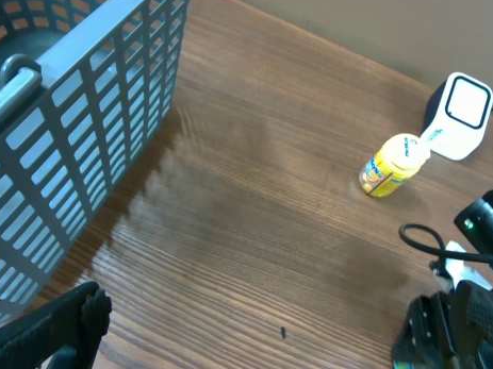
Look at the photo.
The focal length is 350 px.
the gray basket near (52, 123) lateral side: left
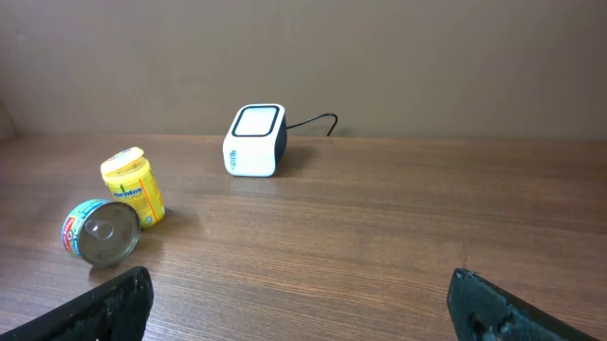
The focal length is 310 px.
the yellow container near (127, 174) lateral side: left
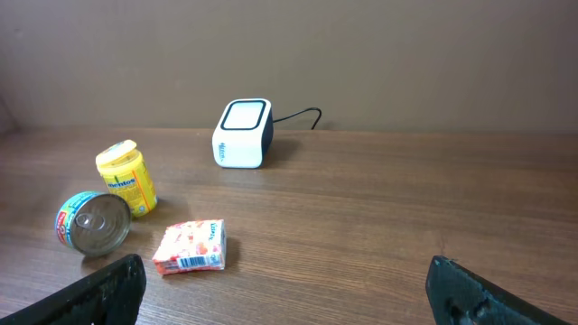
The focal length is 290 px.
the yellow container near (121, 166) lateral side: left
